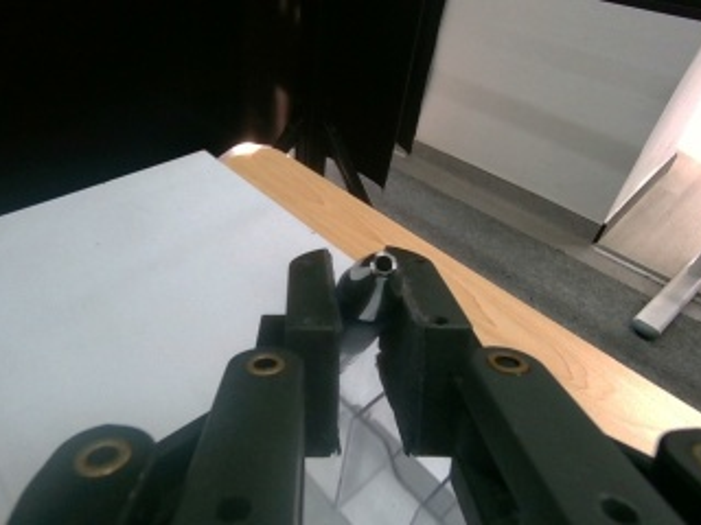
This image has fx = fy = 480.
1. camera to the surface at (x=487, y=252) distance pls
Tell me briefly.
Somewhere near 154.7 cm.
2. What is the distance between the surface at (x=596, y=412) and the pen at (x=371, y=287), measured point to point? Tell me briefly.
Roughly 33.8 cm in a straight line.
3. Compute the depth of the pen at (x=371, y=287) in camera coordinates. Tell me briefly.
I'd estimate 9.2 cm.
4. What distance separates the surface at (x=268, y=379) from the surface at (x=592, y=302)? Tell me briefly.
Roughly 151.9 cm in a straight line.
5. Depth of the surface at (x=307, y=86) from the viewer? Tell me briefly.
144.2 cm or so.
